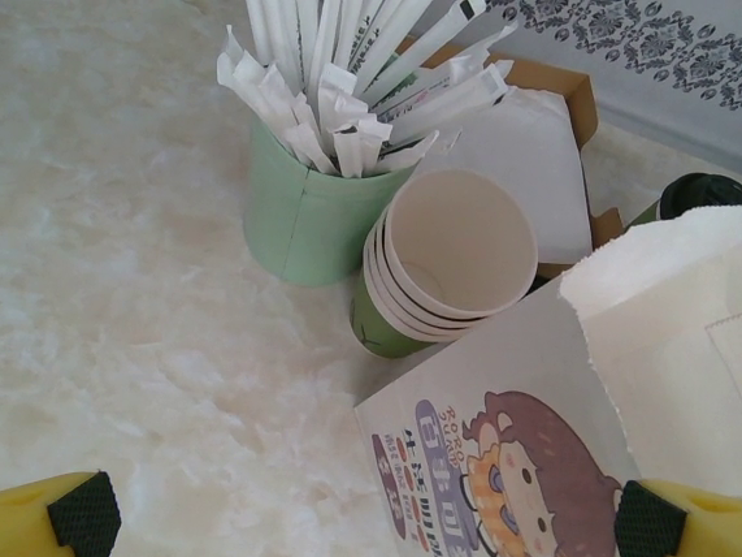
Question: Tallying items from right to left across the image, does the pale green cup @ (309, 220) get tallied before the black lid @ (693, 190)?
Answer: no

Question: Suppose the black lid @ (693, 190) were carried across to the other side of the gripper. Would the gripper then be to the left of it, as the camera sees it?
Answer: no

